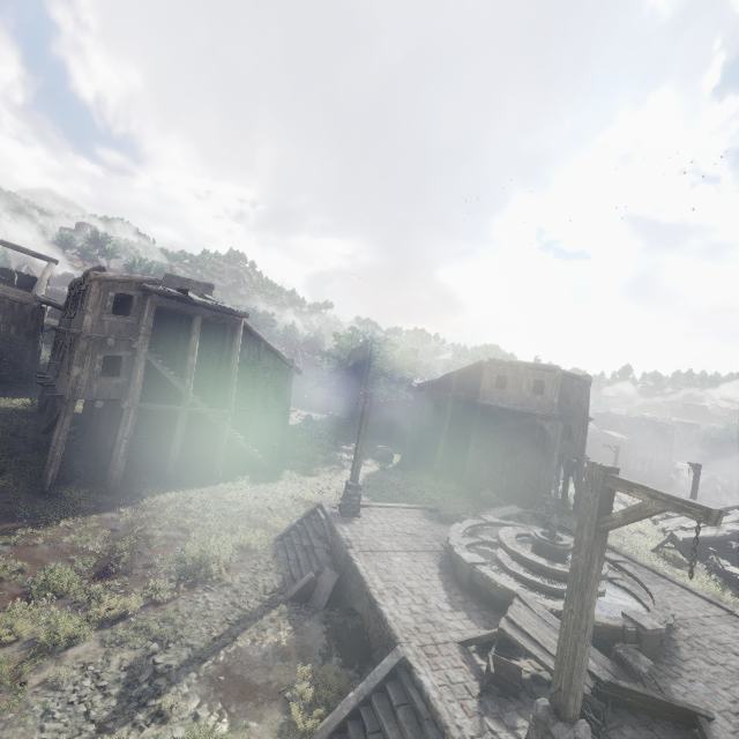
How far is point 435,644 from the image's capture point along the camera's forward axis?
8039mm

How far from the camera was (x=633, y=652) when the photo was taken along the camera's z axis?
8016mm

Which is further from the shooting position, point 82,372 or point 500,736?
point 82,372

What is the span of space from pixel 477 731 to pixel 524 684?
5.84 feet

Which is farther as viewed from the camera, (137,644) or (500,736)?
(137,644)

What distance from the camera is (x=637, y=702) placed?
6965 millimetres

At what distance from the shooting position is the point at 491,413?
27.3 meters

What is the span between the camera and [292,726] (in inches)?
285

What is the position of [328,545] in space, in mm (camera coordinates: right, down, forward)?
(-1427, 6132, 12867)

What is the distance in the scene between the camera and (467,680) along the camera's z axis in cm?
716

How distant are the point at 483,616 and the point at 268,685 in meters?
5.28

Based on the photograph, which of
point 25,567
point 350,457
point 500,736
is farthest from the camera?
point 350,457

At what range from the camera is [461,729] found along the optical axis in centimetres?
600

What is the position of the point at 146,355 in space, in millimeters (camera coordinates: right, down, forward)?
(-10525, -680, 17406)

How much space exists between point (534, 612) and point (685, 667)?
13.2 ft

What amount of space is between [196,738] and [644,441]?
75967 millimetres

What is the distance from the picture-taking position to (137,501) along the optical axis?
644 inches

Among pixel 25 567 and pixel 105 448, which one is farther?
pixel 105 448

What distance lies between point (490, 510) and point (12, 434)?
24.3 metres

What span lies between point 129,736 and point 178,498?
1138 cm

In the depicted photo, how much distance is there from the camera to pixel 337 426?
4225cm

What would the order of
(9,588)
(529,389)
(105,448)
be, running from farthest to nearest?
1. (529,389)
2. (105,448)
3. (9,588)

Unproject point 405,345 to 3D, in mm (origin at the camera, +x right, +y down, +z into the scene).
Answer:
(3642, -2370, 37000)
